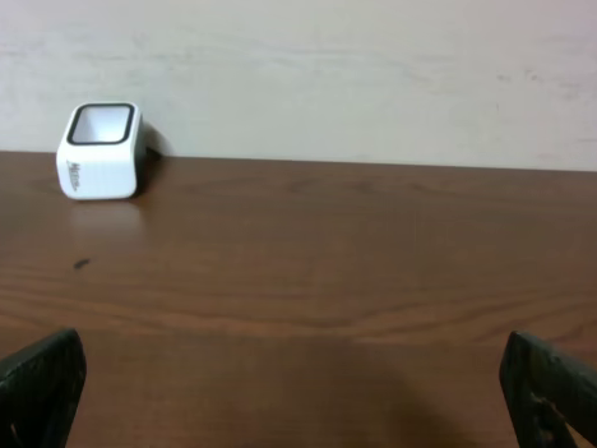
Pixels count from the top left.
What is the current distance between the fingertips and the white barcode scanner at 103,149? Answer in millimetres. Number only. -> 447
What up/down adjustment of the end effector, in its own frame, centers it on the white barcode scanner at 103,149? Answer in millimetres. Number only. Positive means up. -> -56
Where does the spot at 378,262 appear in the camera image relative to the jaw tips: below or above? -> above
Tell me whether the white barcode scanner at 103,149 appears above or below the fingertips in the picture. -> above
